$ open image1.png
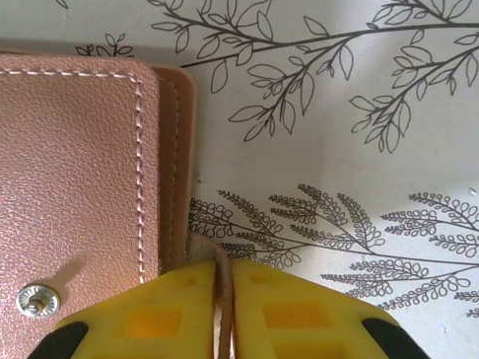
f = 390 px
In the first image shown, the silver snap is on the left.
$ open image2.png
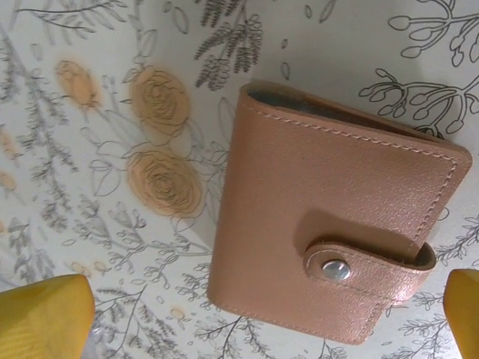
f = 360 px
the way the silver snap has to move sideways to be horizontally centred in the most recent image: left.
